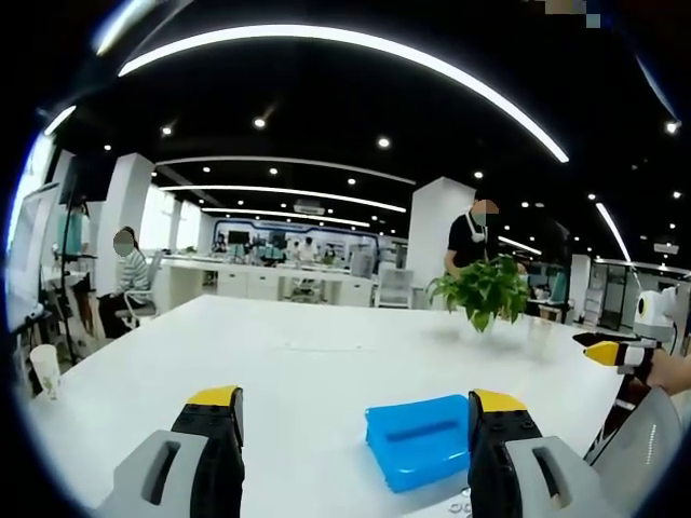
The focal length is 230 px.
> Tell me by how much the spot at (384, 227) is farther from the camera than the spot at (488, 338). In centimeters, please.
470 cm
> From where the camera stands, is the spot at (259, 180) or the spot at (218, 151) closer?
the spot at (218, 151)
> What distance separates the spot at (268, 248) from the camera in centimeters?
518 cm
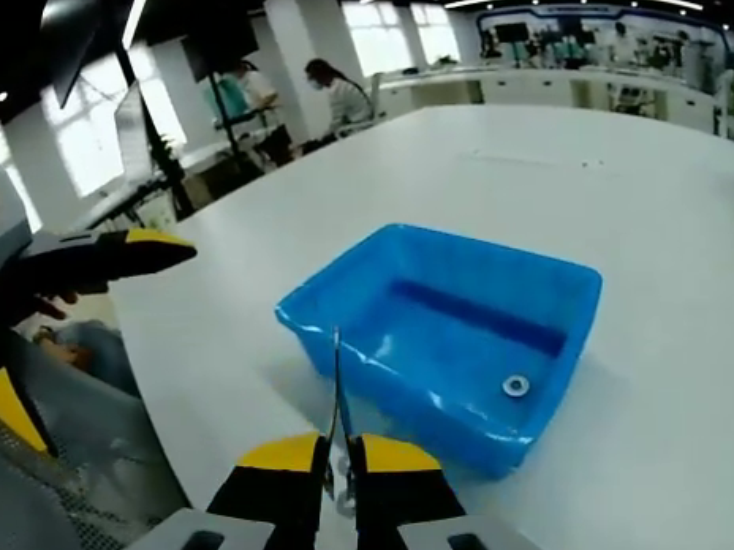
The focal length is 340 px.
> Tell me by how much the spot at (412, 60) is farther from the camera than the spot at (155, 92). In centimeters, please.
190 cm
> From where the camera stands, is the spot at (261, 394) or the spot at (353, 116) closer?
the spot at (261, 394)
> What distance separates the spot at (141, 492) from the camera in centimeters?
15 cm
